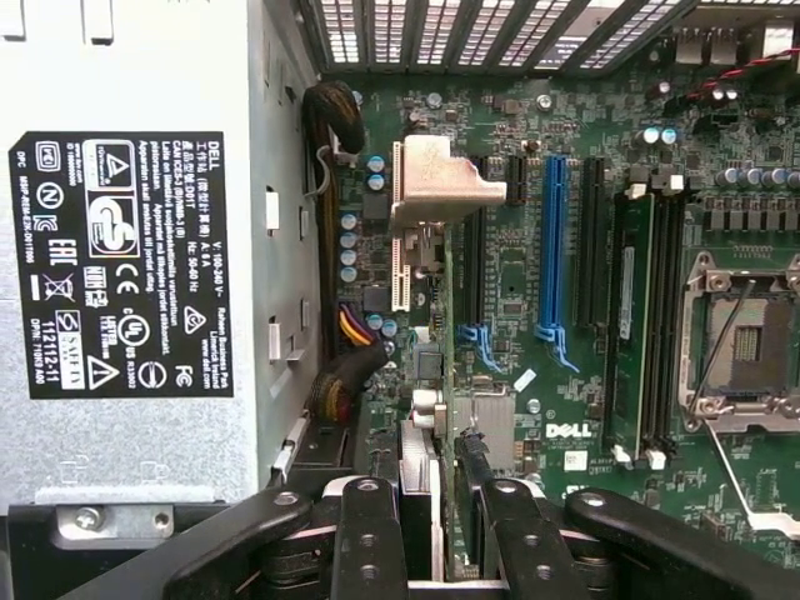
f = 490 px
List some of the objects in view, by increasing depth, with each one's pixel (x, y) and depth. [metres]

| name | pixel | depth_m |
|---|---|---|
| black cable bundle | [326, 105] | 0.189 |
| black cable bundle | [335, 390] | 0.200 |
| green computer motherboard | [649, 201] | 0.235 |

